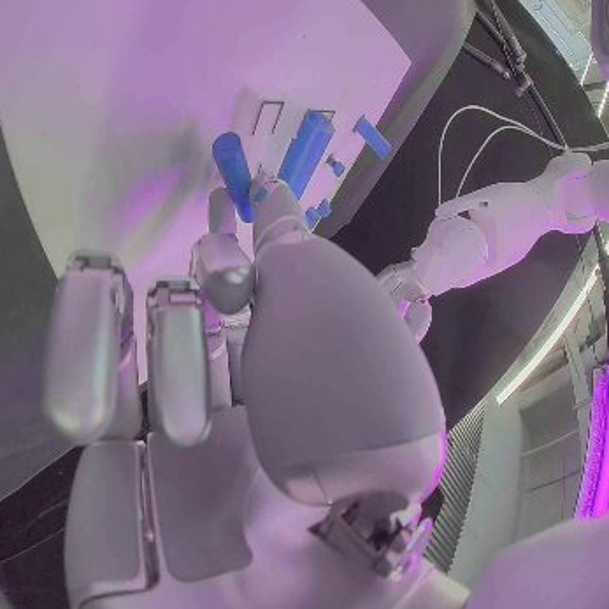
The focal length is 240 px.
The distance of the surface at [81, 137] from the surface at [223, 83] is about 7 centimetres.
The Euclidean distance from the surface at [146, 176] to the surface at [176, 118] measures 3 centimetres.
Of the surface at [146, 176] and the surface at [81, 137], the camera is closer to the surface at [81, 137].
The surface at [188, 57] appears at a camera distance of 6 centimetres.
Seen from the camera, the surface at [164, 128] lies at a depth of 8 centimetres.
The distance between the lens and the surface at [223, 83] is 9 centimetres.
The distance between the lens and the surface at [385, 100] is 26 centimetres.
